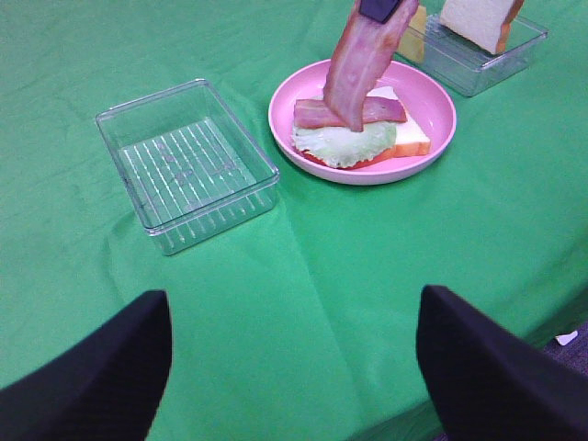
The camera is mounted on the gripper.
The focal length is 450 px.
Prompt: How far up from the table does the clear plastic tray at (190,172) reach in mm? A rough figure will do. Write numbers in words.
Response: forty-eight millimetres

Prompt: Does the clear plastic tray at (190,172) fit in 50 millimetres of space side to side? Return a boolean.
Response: false

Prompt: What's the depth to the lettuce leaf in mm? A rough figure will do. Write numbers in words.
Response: four hundred eighty-three millimetres

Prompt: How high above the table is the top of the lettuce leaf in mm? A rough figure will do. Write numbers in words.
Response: twenty-eight millimetres

